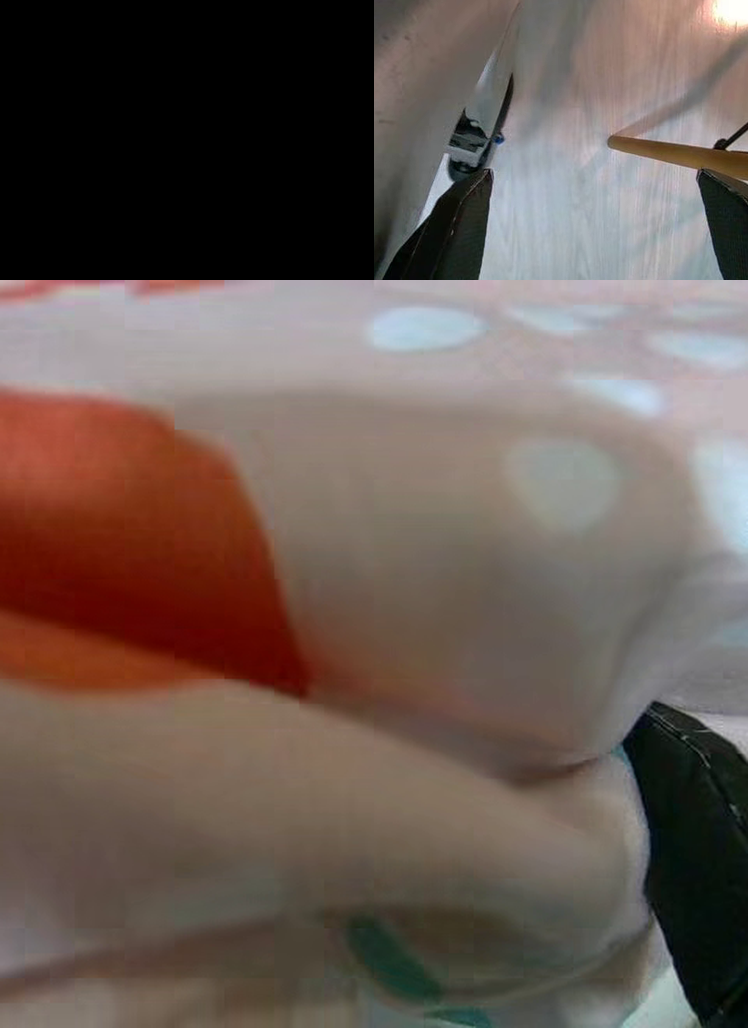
Question: the wooden leg at [689, 158] vs the point at [476, 204], which is further away
Tell me briefly.
Answer: It's the wooden leg at [689, 158].

Question: Which sits closer to the camera, the point at [657, 38] or the point at [635, 212], in this frame? Tell me briefly.
Answer: The point at [657, 38] is nearer.

Question: Estimate the camera's range to the point at [535, 29]. No need to be exact. Tell me briefly.
Answer: It's roughly 507 mm from the lens.

Question: Can you tell how far the point at [679, 250] is from the camera? No need to be exact. Tell me briefly.
Answer: That's 703 mm.

